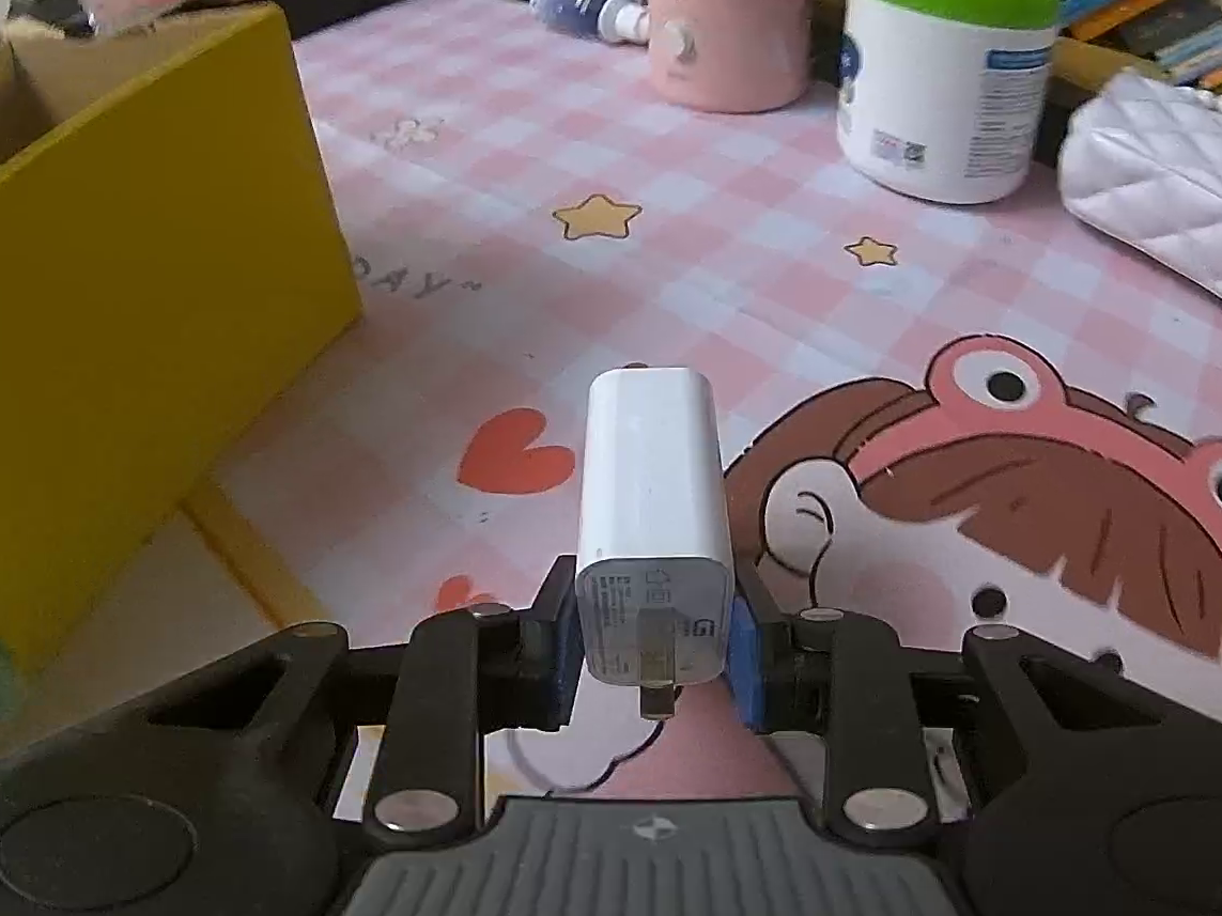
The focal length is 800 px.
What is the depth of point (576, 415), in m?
0.248
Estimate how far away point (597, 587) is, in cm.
12.1
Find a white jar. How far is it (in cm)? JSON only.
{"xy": [947, 24], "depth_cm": 27.2}
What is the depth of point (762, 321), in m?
0.277
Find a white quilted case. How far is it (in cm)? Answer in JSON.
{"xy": [1156, 169], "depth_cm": 26.2}
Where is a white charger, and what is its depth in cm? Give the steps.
Location: (656, 584)
Opposite edges: (579, 542), (729, 542)
Span in pixels = 729 - 579 = 150 px
Real span: about 2.3 cm
Distance = focal length * real span / span in pixels = 800 * 2.3 / 150 = 12.3 cm
